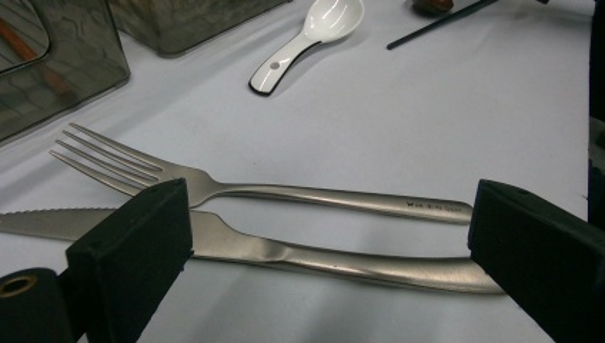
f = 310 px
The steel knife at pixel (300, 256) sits 13.0 centimeters from the camera.
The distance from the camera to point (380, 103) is 20.9 centimeters.
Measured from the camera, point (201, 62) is 20.8 centimeters away.
